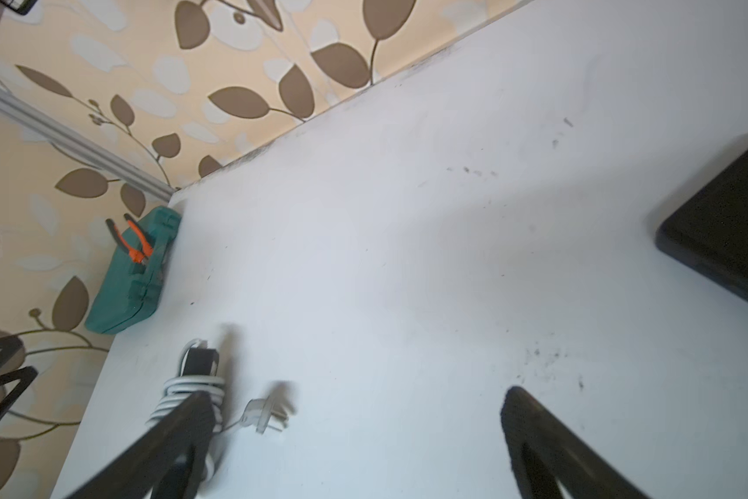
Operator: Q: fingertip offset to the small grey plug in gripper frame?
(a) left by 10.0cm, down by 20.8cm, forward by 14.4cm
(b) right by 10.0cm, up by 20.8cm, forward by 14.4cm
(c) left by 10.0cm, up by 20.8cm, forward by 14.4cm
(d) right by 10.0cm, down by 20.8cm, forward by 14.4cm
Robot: (a)
